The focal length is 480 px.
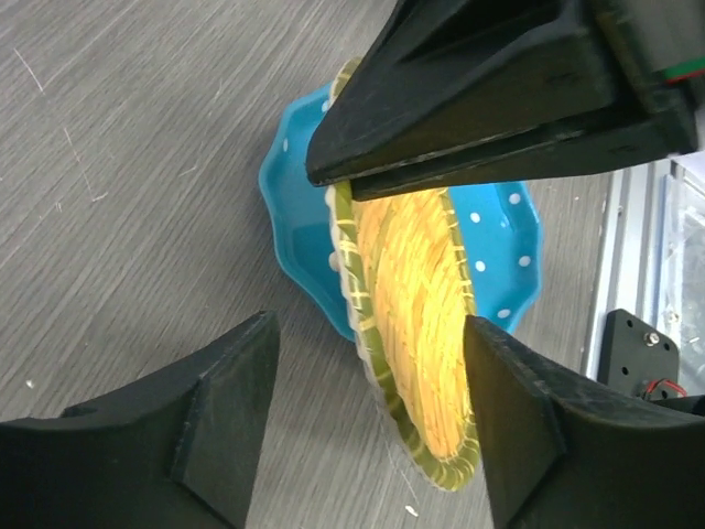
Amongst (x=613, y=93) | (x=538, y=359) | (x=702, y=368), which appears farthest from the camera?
(x=702, y=368)

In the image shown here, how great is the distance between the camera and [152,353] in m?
0.236

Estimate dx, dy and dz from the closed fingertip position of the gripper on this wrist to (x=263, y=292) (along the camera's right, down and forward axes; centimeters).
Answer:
(-5.4, -0.3, 11.8)

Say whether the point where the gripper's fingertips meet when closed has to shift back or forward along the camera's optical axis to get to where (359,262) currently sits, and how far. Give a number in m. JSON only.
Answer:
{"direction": "back", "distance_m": 0.021}

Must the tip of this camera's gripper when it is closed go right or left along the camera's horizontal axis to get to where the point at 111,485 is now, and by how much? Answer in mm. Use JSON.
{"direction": "left", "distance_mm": 34}

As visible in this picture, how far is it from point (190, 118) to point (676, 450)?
0.965 feet

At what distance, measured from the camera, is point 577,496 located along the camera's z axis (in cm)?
6.6

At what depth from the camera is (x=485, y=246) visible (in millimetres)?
326

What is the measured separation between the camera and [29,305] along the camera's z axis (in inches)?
8.81

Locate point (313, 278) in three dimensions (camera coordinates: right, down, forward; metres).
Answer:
(-0.020, 0.007, 0.255)

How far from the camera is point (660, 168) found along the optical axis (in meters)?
0.462

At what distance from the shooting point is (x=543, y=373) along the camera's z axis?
94mm

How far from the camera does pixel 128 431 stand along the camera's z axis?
6.3 cm

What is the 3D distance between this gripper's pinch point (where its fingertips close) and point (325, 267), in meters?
0.118

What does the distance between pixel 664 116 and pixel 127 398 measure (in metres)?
0.108

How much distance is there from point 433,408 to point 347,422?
0.083 meters

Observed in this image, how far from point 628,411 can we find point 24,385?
23.5 centimetres

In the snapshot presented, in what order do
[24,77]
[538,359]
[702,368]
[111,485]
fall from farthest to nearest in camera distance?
[702,368], [24,77], [538,359], [111,485]

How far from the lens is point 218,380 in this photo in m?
0.097

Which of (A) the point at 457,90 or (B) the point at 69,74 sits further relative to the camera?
(B) the point at 69,74

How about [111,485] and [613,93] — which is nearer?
[111,485]

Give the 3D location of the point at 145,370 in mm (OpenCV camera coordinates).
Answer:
(-98, 51, 232)

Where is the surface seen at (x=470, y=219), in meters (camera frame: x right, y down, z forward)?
(0.083, -0.031, 0.330)

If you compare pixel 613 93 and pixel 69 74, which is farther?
pixel 69 74

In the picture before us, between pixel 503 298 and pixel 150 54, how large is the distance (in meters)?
0.268

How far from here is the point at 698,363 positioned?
378mm
